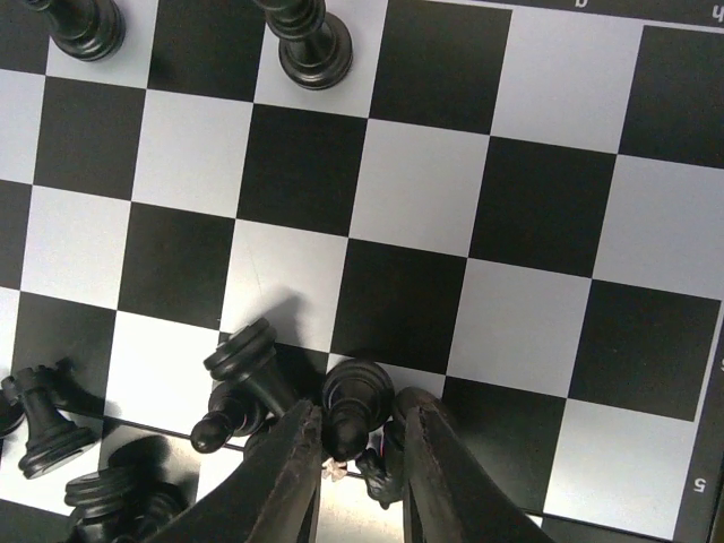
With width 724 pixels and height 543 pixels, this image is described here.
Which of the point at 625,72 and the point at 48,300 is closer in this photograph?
the point at 625,72

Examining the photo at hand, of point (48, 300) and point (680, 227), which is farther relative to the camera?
point (48, 300)

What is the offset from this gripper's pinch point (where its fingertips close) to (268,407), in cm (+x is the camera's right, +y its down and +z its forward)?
(-2.5, 0.3, 1.7)

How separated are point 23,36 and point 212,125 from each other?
63mm

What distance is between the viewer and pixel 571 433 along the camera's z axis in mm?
114

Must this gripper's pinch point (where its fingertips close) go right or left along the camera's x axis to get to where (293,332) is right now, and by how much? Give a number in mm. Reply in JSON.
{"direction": "left", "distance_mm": 20}

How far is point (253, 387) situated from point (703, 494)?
0.384ft

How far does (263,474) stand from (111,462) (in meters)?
0.096

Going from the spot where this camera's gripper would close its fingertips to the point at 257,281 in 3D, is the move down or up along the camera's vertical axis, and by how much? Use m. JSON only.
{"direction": "up", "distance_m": 0.029}

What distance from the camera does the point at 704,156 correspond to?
0.107 meters

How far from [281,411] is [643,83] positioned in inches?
4.77

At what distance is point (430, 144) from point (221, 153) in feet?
0.185

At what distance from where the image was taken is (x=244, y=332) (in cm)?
10.7

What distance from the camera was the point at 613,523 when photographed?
0.114 metres

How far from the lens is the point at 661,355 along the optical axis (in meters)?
0.111

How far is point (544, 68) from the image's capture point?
110 mm

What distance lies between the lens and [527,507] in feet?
0.382

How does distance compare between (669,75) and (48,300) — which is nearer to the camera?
(669,75)

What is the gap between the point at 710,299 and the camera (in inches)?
4.29

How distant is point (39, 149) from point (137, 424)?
8.5cm

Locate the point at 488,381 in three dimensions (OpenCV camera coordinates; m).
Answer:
(0.033, 0.029, 0.116)

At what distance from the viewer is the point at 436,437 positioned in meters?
0.073

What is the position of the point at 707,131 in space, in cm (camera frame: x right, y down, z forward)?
(8.4, -3.4, 10.7)

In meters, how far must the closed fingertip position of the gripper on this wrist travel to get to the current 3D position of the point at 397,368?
0.025

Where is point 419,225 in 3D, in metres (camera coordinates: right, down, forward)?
(0.015, -0.011, 0.116)
